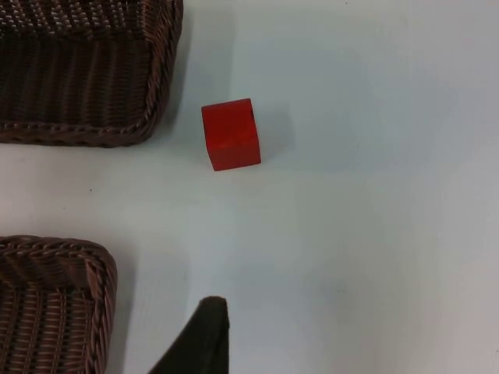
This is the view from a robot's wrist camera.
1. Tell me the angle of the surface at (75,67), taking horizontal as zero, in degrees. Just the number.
1
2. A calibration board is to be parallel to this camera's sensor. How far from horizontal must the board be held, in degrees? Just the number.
25
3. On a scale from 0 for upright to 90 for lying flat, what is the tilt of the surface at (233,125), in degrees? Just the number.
89
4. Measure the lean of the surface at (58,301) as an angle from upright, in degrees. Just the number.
89
